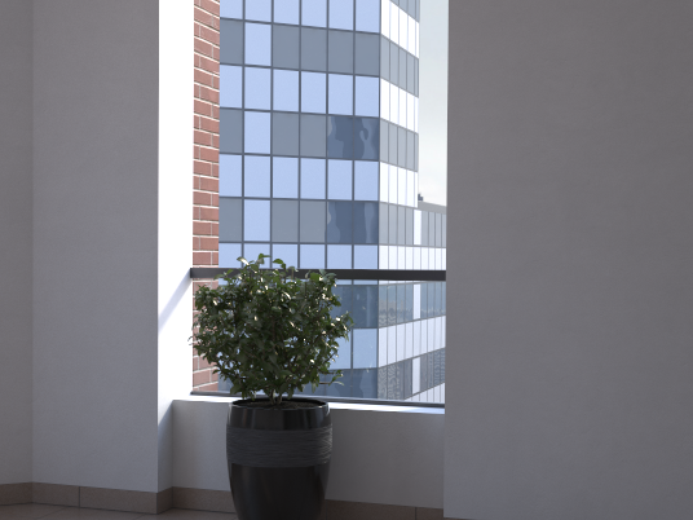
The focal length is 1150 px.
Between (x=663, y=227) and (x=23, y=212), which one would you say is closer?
(x=663, y=227)

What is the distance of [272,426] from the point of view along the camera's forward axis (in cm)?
454

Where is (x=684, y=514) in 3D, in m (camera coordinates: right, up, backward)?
(1.28, -0.96, -4.38)

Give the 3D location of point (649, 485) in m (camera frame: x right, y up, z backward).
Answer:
(1.16, -0.86, -4.42)

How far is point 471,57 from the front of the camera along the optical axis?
463 centimetres

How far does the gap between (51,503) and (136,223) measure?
4.49 ft

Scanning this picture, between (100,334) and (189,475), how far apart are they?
0.76m

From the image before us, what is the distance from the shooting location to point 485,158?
15.1ft

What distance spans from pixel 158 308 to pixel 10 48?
138 centimetres

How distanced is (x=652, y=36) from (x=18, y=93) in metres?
2.79

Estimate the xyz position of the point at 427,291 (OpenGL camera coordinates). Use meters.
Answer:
(0.35, -0.14, -5.04)

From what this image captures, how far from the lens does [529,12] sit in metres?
4.56

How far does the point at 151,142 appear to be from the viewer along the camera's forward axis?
507cm

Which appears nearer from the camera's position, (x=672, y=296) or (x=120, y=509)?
(x=672, y=296)

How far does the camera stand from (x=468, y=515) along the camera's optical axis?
4631 mm

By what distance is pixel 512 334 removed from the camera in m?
4.58

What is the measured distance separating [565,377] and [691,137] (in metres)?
1.02

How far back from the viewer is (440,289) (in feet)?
16.5

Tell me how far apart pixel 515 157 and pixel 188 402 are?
1845mm

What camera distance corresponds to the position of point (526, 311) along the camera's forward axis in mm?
4561
